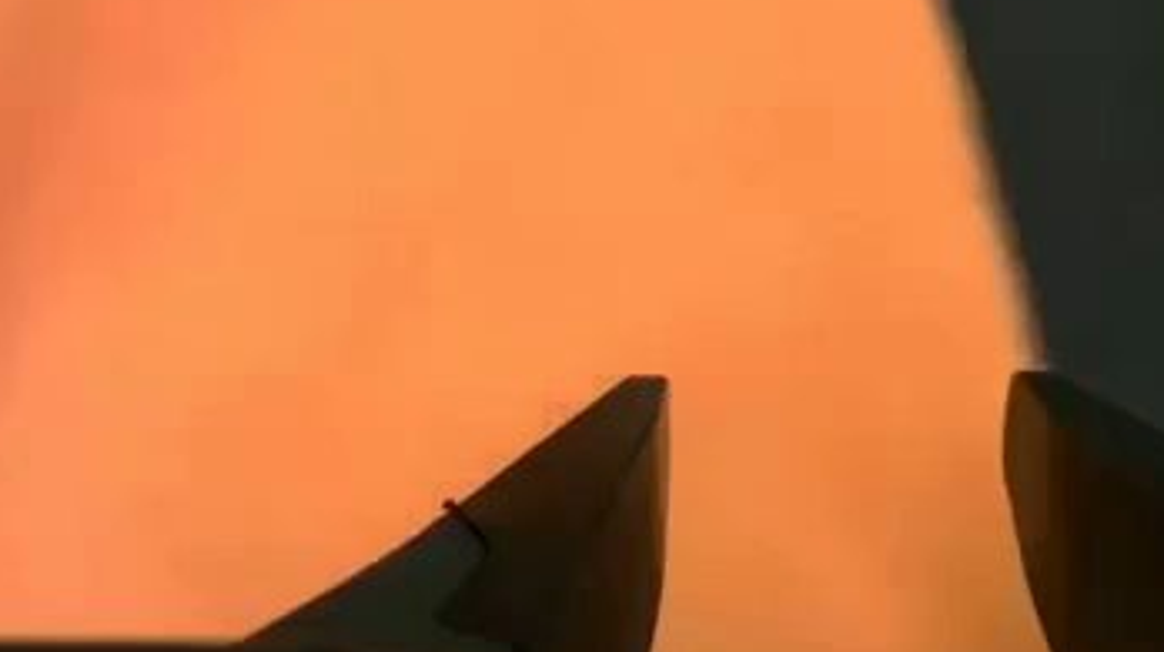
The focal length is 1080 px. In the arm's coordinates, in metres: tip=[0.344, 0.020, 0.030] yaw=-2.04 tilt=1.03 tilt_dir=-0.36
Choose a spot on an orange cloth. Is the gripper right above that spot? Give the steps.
Orange cloth: at (416, 105)
Spot straight below the gripper: (865, 559)
Error right in the image ≈ -0.077 m
Error up in the image ≈ 0.089 m
Image right, in the arm's axes = (cos(yaw), sin(yaw)) = (cos(-2.04), sin(-2.04)) = (-0.452, -0.892)
Image up, in the arm's axes = (-sin(yaw), cos(yaw)) = (0.892, -0.452)
Move = error right × image right + error up × image up = -0.077 × (-0.452, -0.892) + 0.089 × (0.892, -0.452) = (0.114, 0.028) m
Target = tip + move = (0.344, 0.020) + (0.114, 0.028) = (0.458, 0.048) m
Length of the move = √(0.114² + 0.028²) = 0.117 m
Lined up (within 0.02 m)? 0.117 ≥ 0.02, so no
